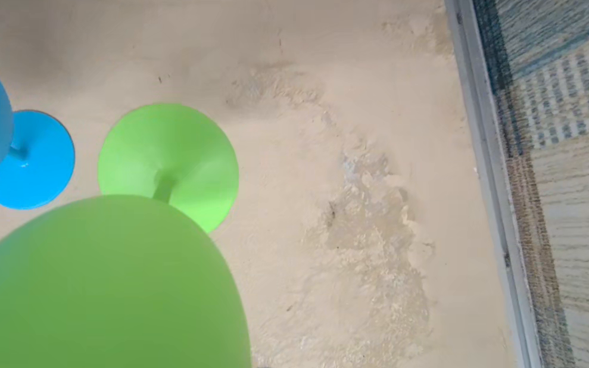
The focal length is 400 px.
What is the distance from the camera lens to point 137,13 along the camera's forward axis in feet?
1.10

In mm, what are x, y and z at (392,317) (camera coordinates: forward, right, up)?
(353, 80, -105)

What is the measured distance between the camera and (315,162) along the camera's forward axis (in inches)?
13.95

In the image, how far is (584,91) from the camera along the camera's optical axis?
0.35 m

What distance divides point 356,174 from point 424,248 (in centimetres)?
8.4

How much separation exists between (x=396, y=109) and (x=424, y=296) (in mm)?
155

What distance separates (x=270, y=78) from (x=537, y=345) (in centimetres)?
35.9

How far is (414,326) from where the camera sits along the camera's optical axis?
0.36 metres

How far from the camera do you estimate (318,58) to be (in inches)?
14.43

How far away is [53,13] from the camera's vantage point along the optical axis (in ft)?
1.05

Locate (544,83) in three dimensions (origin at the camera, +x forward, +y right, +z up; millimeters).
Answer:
(391, 224, 87)

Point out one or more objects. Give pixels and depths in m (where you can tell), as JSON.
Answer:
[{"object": "held green wine glass", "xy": [57, 314]}, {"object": "table", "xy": [336, 35], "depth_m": 0.373}]

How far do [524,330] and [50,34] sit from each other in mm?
513

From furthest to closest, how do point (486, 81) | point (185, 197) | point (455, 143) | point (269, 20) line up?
point (486, 81)
point (455, 143)
point (269, 20)
point (185, 197)

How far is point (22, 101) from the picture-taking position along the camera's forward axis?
0.31 meters

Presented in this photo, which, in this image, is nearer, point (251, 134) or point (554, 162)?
point (251, 134)

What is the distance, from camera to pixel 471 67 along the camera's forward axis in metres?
0.45

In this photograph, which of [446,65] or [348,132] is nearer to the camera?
[348,132]
